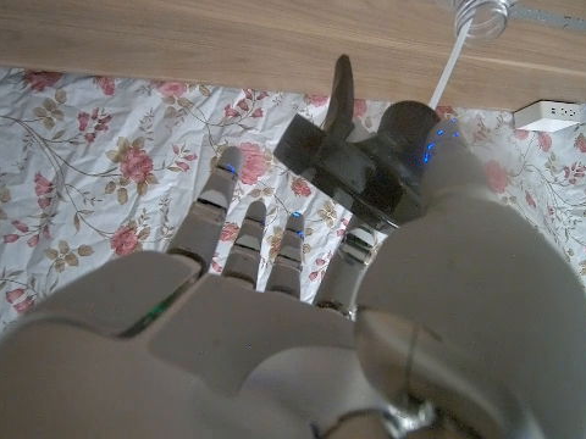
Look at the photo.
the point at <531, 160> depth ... 69 cm
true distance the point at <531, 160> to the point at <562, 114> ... 12 cm
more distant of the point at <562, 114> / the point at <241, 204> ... the point at <562, 114>
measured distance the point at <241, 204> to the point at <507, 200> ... 61 cm
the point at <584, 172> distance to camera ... 68 cm
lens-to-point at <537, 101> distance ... 64 cm
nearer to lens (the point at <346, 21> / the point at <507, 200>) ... the point at <346, 21>
